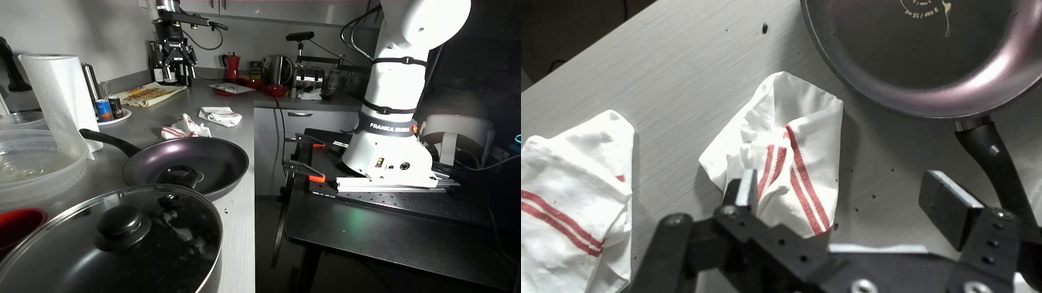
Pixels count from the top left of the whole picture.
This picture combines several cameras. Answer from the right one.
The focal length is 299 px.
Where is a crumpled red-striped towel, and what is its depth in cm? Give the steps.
Pixel: (814, 154)
Edge pixels: (738, 112), (838, 189)
Size in the image = √((838 − 738)² + (189 − 112)²) = 126 px
True size ≈ 15.4 cm
Distance from the camera = focal length × true size ÷ size in the image = 299 × 15.4 ÷ 126 = 36.5 cm
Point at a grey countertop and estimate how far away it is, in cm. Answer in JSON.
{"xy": [655, 73], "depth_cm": 37.4}
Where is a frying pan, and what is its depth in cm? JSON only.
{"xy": [919, 65], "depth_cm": 36.5}
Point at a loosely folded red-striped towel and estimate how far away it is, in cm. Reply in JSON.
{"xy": [561, 183], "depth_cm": 36.1}
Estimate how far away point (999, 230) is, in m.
0.106
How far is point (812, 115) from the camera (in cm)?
35.6
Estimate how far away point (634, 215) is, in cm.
38.6
